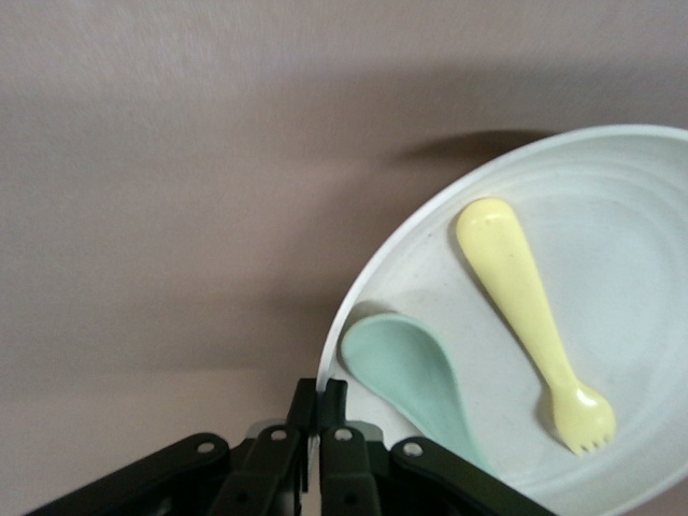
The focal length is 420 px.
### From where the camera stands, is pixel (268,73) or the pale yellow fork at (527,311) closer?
pixel (268,73)

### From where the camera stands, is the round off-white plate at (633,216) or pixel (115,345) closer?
the round off-white plate at (633,216)

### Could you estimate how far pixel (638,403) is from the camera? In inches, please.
8.1in

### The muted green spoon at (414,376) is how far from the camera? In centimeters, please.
18.7cm

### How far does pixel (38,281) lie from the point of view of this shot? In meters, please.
0.181m

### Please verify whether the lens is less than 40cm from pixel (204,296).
yes

